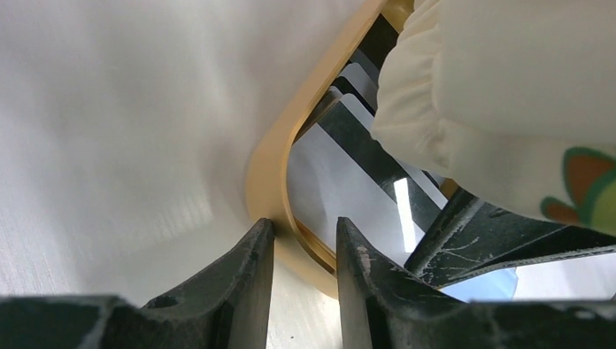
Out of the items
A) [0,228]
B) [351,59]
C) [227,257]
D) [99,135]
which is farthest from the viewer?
[351,59]

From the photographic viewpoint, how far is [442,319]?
0.129 feet

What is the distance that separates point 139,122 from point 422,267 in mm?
122

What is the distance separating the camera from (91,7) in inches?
6.05

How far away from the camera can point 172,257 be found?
0.155 meters

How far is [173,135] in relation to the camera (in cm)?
16.3

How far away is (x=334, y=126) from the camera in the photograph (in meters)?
0.160

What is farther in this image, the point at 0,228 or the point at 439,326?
the point at 0,228

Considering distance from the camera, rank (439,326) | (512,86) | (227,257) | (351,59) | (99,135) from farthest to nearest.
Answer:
(351,59) → (99,135) → (227,257) → (512,86) → (439,326)

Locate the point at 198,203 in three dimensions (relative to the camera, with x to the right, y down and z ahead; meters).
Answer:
(-0.047, 0.012, 0.164)

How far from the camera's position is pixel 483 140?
73 millimetres

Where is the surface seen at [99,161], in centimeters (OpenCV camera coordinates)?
(-8.0, -0.5, 14.6)

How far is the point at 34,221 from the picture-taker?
132mm

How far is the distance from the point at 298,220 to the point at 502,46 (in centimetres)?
11.4

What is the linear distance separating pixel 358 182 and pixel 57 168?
4.61 inches

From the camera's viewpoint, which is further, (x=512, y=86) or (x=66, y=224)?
(x=66, y=224)

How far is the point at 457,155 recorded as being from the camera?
79 mm

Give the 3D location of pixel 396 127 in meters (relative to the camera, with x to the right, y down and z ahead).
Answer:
(0.025, -0.013, 0.107)

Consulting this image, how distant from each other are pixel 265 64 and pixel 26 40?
9.7cm

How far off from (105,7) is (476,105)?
0.503 ft

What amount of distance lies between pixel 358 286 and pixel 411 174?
9.8cm

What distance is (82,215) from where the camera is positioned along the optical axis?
0.141 m
